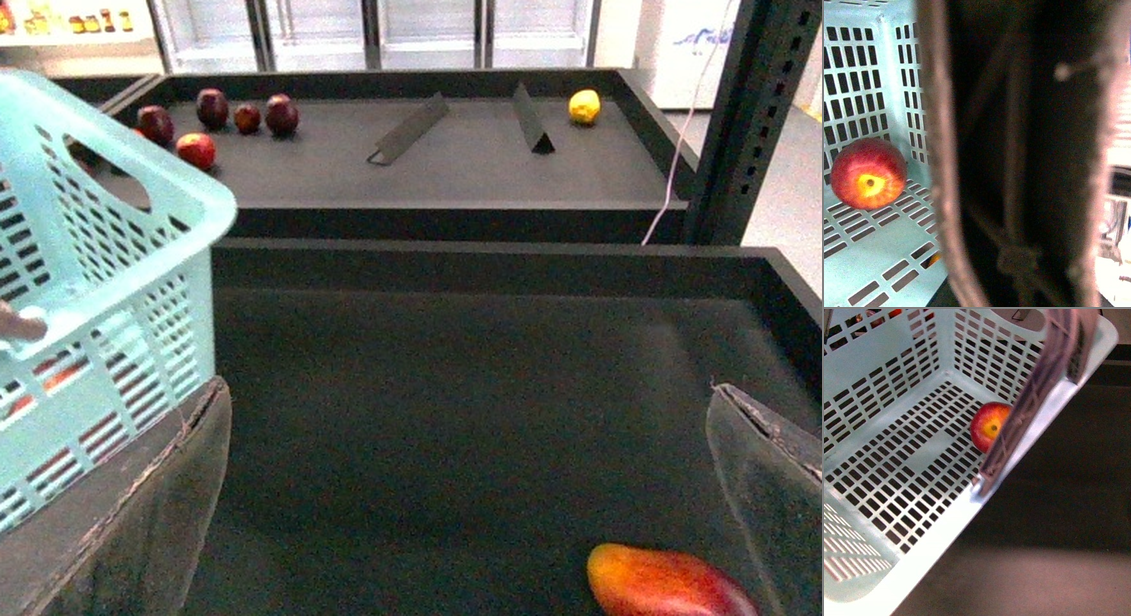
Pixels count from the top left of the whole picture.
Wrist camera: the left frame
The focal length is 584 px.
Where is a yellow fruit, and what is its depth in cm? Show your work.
Position in the image: (585, 104)
Opposite edges: (584, 89), (584, 126)
Size in pixels = 126 - 89 = 37 px
Physical size ≈ 8.1 cm
Depth = focal length · physical size / size in pixels = 584 · 8.1 / 37 = 127.8 cm
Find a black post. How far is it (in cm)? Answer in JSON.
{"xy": [771, 61], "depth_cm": 63.6}
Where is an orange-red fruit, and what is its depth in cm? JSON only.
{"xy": [671, 584], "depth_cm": 42.6}
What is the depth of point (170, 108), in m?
1.45
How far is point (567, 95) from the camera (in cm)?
145.1
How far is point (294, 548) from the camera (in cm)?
49.9
